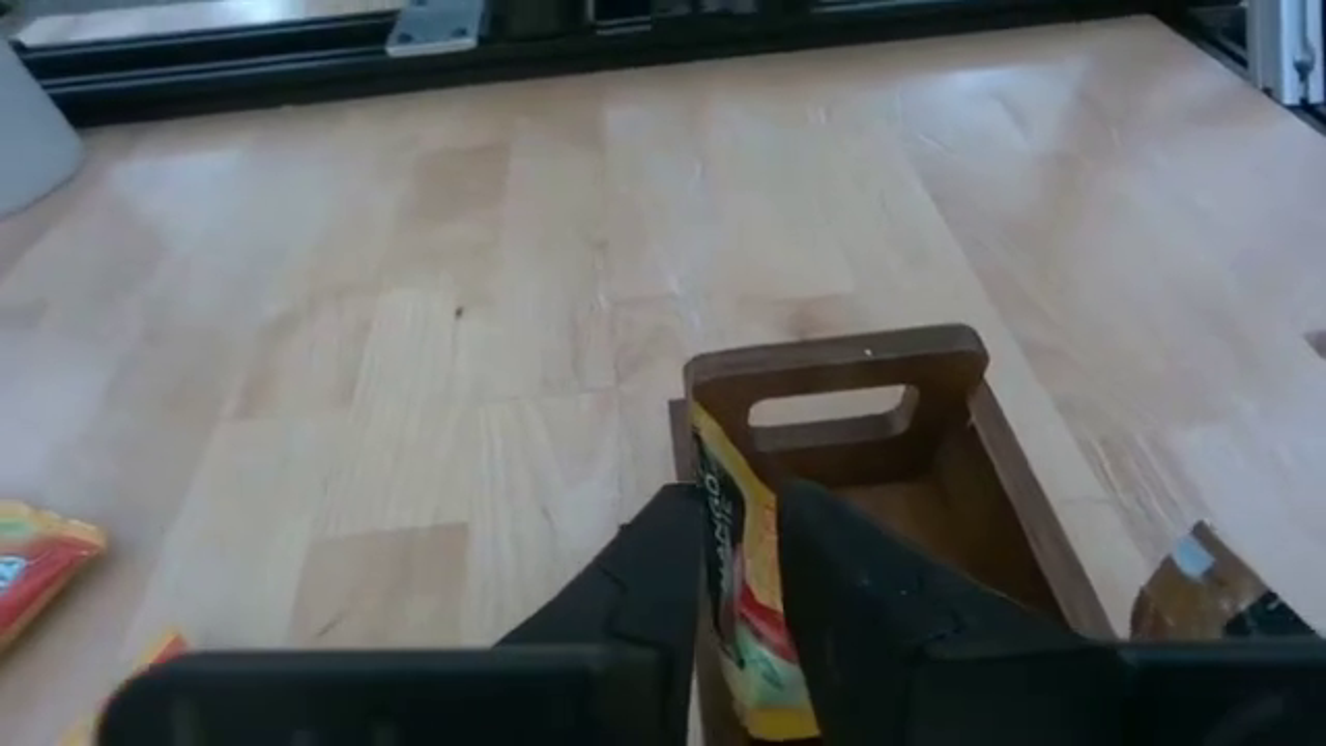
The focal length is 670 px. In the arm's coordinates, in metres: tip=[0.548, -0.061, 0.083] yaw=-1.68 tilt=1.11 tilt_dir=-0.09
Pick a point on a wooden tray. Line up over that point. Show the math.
Wooden tray: pixel (923, 463)
Going straight down, the gripper lands at: (726, 679)
Error right in the picture ≈ 0.056 m
Error up in the picture ≈ 0.047 m
Picture right, in the arm's axes = (cos(yaw), sin(yaw)) = (cos(-1.68), sin(-1.68)) = (-0.109, -0.994)
Picture up, in the arm's axes = (-sin(yaw), cos(yaw)) = (0.994, -0.109)
Move = error right × picture right + error up × picture up = 0.056 × (-0.109, -0.994) + 0.047 × (0.994, -0.109) = (0.041, -0.061) m
Target = tip + move = (0.548, -0.061) + (0.041, -0.061) = (0.589, -0.122) m
Length of the move = √(0.041² + (-0.061)²) = 0.073 m
Lined up already (within 0.02 m)? 0.073 ≥ 0.02, so no
